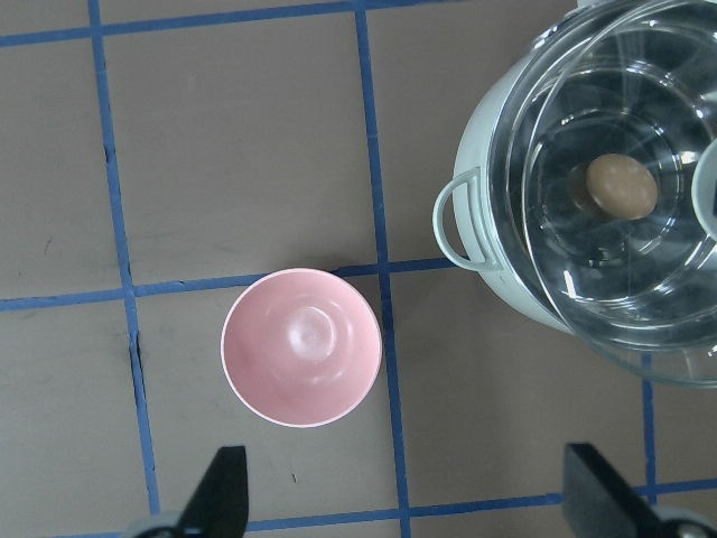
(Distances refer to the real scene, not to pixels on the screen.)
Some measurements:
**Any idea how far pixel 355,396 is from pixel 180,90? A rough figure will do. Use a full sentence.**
Pixel 355,396 and pixel 180,90 sit about 31 cm from each other.

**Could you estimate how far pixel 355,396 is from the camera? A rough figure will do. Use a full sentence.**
The camera is separated from pixel 355,396 by 43 cm.

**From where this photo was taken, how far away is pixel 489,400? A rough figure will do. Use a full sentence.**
The scene depth at pixel 489,400 is 49 cm.

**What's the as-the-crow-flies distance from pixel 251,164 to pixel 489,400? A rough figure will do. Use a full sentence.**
In the real scene, pixel 251,164 and pixel 489,400 are separated by 31 cm, point to point.

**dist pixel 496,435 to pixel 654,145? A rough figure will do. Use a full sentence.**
The distance from pixel 496,435 to pixel 654,145 is 29 cm.

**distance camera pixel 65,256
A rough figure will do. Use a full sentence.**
The range from the camera to pixel 65,256 is 48 cm.

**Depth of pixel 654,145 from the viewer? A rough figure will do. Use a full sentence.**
The distance from the camera to pixel 654,145 is 43 cm.

